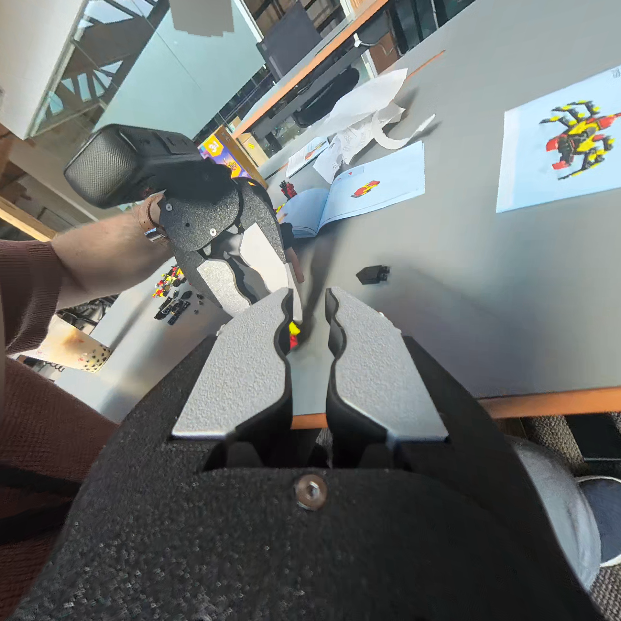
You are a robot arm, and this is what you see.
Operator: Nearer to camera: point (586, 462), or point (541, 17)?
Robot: Point (541, 17)
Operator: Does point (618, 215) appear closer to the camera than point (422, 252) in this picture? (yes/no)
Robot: Yes
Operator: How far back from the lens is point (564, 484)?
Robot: 261 millimeters
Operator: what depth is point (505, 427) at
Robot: 610 millimeters
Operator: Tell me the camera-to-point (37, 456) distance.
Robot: 202 millimeters
